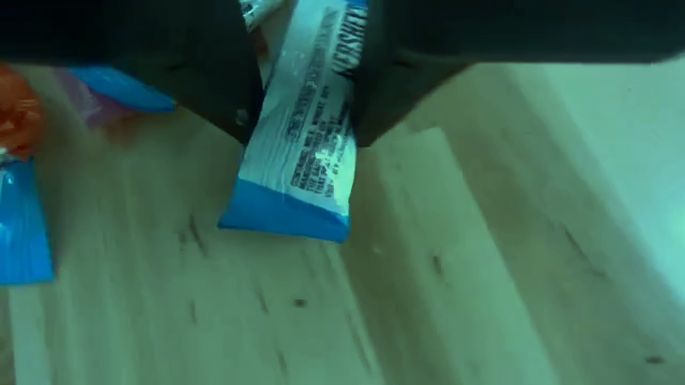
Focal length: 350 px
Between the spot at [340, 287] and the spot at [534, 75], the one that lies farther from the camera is the spot at [534, 75].
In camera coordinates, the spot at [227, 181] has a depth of 4 in.
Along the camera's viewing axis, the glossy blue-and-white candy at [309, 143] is 4 in out.
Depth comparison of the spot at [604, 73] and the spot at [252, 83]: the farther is the spot at [604, 73].
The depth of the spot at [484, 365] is 4 in.
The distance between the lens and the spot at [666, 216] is 4 in.
